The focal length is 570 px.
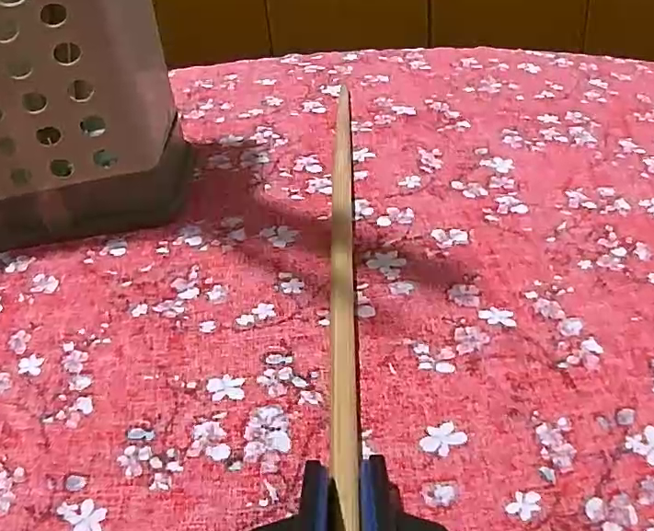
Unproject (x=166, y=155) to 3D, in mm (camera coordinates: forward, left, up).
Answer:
(204, 60, 42)

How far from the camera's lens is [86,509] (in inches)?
4.90

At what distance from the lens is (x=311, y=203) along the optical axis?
20.7 centimetres

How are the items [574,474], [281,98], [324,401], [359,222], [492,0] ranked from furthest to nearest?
[492,0] → [281,98] → [359,222] → [324,401] → [574,474]

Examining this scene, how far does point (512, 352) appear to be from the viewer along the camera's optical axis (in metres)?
0.149

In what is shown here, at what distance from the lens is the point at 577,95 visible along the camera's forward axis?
26.6cm

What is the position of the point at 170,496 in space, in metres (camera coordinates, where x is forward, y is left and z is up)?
(0.126, 0.039, -0.055)

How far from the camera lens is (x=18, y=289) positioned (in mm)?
190

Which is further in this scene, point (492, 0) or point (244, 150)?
point (492, 0)

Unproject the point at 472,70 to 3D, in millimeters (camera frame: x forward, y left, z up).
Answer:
(289, -77, 107)

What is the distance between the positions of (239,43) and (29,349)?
124.4 centimetres

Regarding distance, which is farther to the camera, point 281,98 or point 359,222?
point 281,98

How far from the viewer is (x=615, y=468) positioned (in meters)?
0.119

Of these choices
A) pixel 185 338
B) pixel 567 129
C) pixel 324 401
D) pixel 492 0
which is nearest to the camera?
pixel 324 401

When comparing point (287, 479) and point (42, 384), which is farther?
point (42, 384)

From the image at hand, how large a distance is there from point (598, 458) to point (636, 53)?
61.04 inches

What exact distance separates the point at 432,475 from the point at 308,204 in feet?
0.371

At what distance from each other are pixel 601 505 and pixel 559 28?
4.702 ft

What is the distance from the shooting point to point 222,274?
0.599 ft

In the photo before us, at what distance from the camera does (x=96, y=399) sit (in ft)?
0.490

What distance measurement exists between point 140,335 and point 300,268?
5.5cm

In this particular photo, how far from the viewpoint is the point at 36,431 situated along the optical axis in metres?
0.142

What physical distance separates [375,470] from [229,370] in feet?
0.200
